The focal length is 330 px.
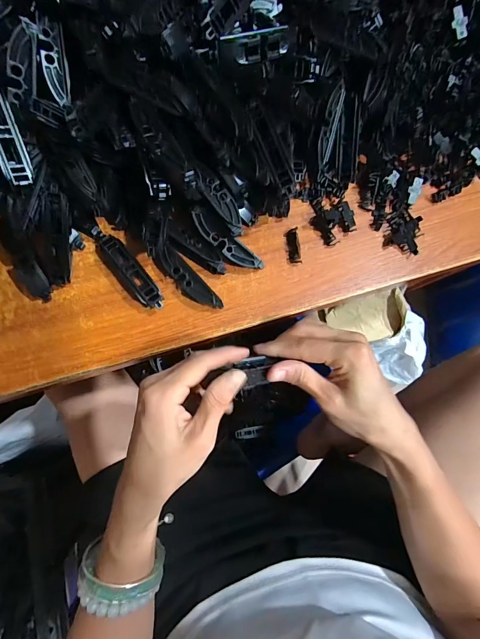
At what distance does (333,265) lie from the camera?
0.33m

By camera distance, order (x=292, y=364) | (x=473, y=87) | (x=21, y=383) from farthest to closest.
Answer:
(x=473, y=87) → (x=21, y=383) → (x=292, y=364)

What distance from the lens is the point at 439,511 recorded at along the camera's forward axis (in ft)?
0.85

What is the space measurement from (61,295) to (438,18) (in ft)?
1.37

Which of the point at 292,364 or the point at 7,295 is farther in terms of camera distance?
the point at 7,295

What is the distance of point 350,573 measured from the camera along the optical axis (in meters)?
0.31

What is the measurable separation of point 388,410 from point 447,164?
270 mm

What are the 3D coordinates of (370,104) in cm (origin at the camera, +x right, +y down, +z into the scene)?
(11.8, -19.6, 30.4)

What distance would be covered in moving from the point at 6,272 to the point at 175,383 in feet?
0.65

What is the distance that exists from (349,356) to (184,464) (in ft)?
0.45

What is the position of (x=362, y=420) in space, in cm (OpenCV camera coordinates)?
(8.9, 7.3, 24.2)

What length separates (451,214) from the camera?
13.62 inches

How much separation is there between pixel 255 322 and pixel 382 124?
223 millimetres

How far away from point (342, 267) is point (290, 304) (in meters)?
0.07

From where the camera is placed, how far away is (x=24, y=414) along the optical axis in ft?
1.89

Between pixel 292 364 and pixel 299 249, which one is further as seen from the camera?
pixel 299 249

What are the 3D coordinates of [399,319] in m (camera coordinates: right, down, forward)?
(0.352, 0.000, 0.735)

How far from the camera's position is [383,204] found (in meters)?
0.34

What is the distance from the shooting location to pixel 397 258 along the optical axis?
1.094 ft

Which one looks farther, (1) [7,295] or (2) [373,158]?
(2) [373,158]

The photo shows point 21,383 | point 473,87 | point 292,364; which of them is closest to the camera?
point 292,364

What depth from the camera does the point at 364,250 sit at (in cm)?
33.2

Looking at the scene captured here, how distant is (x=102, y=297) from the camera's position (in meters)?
0.30
